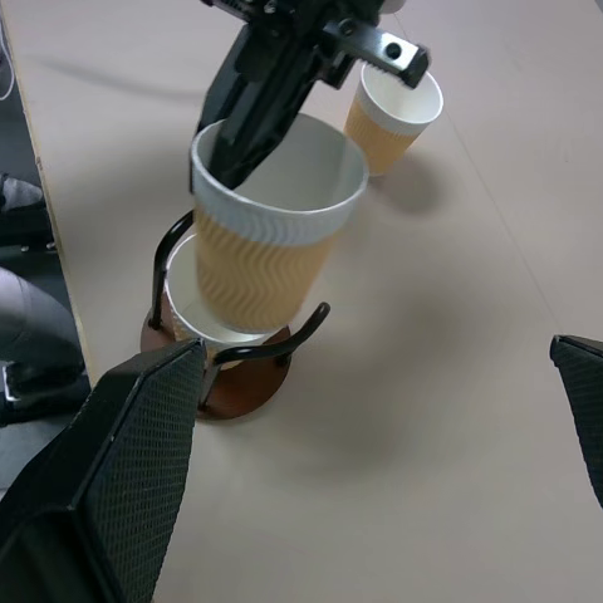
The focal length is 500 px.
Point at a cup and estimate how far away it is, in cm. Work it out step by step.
Pixel: (373, 122)
Edges: (351, 109), (422, 130)
Apparent span = sqrt((422 - 351)**2 + (130 - 109)**2) = 74 px
True span ~ 6.2 cm
Distance from the camera = focal length * true span / apparent span = 500 * 6.2 / 74 = 41.9 cm
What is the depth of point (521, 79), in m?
0.609
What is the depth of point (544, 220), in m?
0.530
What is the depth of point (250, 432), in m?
0.345
